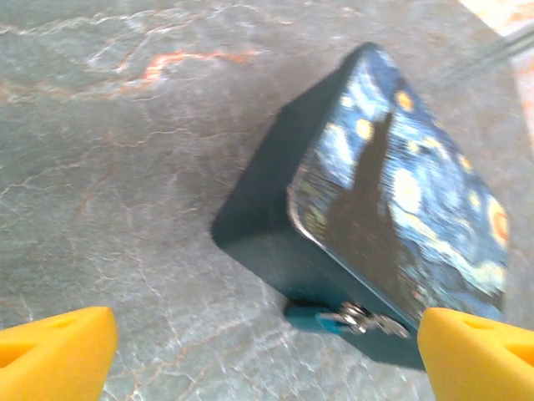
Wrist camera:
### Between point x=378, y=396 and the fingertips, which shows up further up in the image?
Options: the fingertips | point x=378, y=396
the fingertips

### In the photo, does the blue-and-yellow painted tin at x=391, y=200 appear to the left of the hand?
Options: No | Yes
No

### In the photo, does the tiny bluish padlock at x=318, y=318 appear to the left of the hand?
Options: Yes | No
No

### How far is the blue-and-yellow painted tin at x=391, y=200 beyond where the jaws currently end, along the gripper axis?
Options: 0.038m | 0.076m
0.076m

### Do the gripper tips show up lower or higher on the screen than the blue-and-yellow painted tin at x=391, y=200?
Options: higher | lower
lower

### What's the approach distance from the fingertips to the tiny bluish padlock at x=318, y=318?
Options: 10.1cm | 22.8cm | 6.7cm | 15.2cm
6.7cm

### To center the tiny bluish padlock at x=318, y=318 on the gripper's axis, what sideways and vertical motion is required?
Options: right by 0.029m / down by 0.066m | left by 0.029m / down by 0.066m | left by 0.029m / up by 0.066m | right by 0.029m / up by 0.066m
right by 0.029m / down by 0.066m

